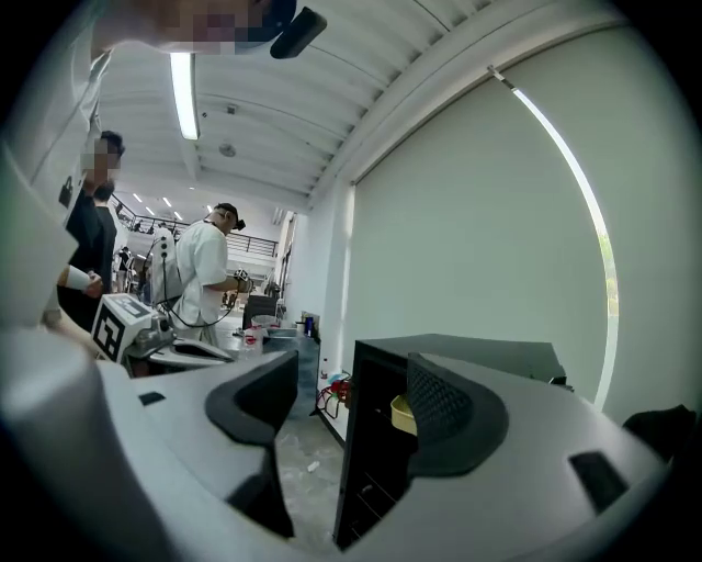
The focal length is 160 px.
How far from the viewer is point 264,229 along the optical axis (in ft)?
20.407

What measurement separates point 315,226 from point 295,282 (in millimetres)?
1052

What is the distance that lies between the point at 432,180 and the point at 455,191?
0.686 ft

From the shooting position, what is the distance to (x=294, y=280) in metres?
2.878

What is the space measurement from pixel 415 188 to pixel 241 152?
2199 mm

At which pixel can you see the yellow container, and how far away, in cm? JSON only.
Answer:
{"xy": [400, 414], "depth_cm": 27.0}

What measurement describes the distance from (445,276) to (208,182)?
3.169 metres

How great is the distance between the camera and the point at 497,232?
0.587 metres

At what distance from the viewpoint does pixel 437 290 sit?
0.840 meters

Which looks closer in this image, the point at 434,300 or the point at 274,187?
the point at 434,300

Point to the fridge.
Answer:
(369, 461)

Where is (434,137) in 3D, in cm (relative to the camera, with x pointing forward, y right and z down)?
(89.3, 60.4, -99.2)

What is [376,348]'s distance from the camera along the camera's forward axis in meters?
0.323

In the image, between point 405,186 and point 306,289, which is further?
point 306,289

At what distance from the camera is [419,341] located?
40.2 cm

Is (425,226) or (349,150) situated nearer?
(425,226)

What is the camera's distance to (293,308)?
8.648 feet

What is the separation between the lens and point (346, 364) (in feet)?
4.840

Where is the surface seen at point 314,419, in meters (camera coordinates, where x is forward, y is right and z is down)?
(1.279, -0.344, 1.374)
